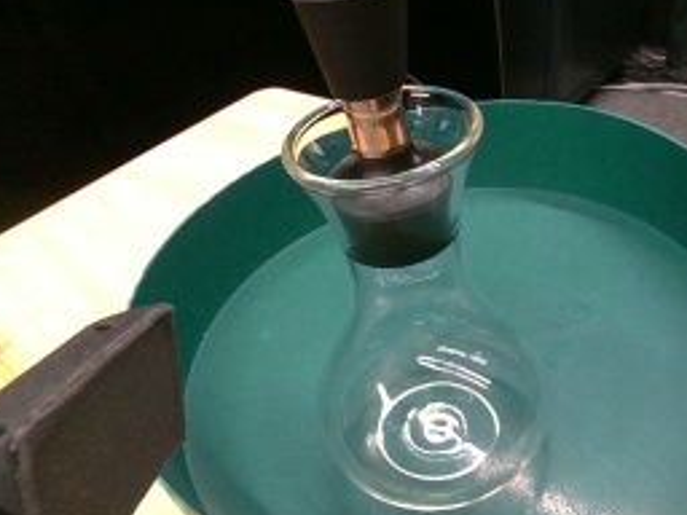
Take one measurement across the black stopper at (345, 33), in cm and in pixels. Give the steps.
True span ≈ 2.3 cm
Edges: (307, 33), (406, 33)
Apparent span = 406 − 307 = 99 px
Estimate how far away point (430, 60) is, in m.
1.441
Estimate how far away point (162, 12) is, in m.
1.079
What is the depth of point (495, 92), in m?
1.572
